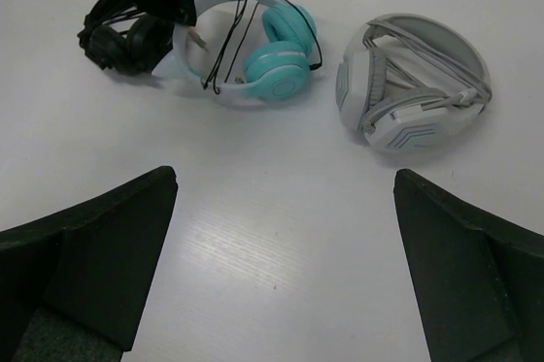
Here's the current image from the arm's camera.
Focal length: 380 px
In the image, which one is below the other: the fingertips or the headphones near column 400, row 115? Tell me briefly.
The fingertips appear below the headphones near column 400, row 115 in the image.
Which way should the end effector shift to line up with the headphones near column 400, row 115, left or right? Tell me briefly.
The headphones near column 400, row 115 lies to the gripper's right.
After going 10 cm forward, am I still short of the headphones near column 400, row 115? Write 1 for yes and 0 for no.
1
